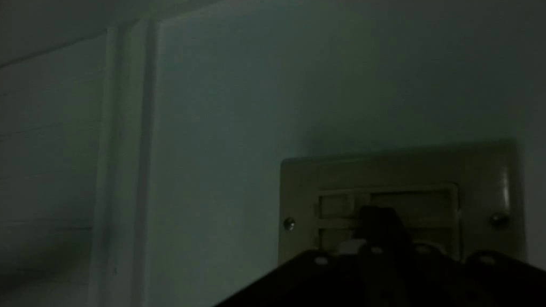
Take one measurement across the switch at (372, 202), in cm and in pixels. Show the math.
Real span ≈ 11.0 cm
Edges: (279, 204), (523, 199)
Span in pixels = √((523 - 279)² + (204 - 199)²) = 244 px
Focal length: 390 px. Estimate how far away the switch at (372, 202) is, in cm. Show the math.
Depth = focal length × real span / span in pixels = 390 × 11.0 / 244 = 17.6 cm
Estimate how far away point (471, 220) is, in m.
0.164
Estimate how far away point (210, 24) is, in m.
0.293
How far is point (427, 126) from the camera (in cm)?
22.2
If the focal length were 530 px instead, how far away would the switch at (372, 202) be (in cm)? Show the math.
Depth = focal length × real span / span in pixels = 530 × 11.0 / 244 = 23.9 cm
